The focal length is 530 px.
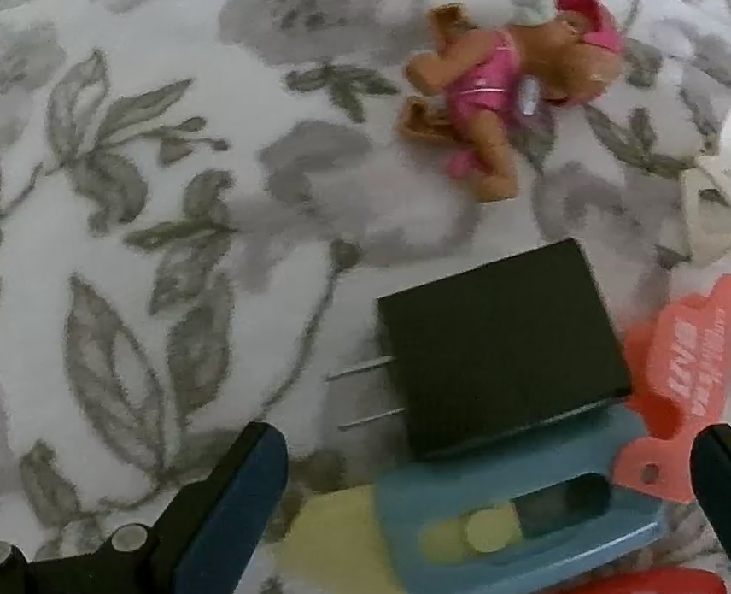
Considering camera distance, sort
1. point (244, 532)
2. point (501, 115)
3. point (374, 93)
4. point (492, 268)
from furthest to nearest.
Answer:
point (374, 93), point (501, 115), point (492, 268), point (244, 532)

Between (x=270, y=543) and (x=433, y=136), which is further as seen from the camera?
(x=433, y=136)

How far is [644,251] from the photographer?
0.149 metres

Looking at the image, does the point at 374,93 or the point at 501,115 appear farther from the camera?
the point at 374,93

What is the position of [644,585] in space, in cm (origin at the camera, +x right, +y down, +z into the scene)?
(6.7, 7.6, 10.6)

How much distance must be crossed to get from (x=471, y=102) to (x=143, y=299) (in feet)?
0.353

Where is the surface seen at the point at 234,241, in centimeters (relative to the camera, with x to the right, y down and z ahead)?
(-3.7, -1.5, 14.5)

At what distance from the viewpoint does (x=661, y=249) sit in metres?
0.150

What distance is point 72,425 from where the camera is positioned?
12.8 centimetres

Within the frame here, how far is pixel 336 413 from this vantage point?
0.133 m

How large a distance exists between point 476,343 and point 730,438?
5.9 cm

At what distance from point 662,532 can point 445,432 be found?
0.216 ft

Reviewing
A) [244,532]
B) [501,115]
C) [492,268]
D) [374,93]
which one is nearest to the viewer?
[244,532]

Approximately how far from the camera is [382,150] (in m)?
0.156

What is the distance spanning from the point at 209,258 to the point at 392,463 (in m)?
0.074

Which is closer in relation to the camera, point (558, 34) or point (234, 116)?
point (558, 34)

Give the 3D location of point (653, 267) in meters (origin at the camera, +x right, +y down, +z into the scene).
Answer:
(0.090, -0.009, 0.148)

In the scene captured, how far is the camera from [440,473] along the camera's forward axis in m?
0.115

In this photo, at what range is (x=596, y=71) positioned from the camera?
0.440 ft

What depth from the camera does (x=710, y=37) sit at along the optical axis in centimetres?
18.4

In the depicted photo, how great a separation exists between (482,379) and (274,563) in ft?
0.234

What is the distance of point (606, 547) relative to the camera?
0.107 m

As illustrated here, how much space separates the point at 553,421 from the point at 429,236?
6.4 cm
